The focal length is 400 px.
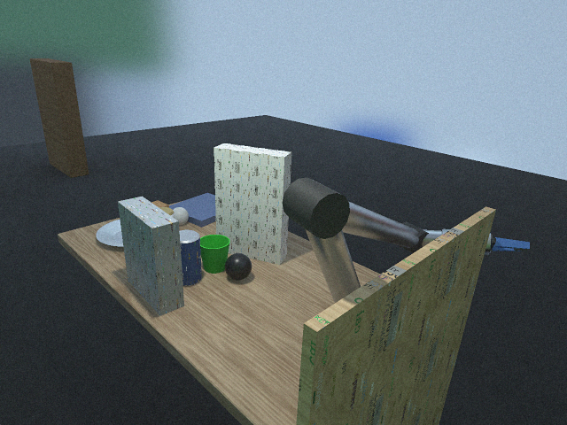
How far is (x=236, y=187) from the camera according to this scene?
1.04 meters

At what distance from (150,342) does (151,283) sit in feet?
3.40

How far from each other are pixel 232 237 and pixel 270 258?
0.12 meters

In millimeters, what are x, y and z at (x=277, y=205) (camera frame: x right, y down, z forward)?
(-14, -17, 1013)

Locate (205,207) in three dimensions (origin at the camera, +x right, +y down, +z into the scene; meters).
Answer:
(-0.262, -0.016, 1.361)

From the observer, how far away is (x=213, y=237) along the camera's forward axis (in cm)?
105.4

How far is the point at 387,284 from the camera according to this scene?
1.796 feet

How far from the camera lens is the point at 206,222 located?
1.28m

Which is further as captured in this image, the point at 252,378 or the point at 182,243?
the point at 182,243

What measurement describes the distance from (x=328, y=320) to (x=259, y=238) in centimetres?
61.2

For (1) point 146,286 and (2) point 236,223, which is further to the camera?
(2) point 236,223

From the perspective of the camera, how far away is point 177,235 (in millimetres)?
822

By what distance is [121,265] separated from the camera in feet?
3.42

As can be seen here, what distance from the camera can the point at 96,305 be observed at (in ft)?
6.47

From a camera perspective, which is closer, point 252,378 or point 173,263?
point 252,378

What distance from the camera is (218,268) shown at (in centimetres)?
101.9

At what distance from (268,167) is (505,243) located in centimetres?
57.9
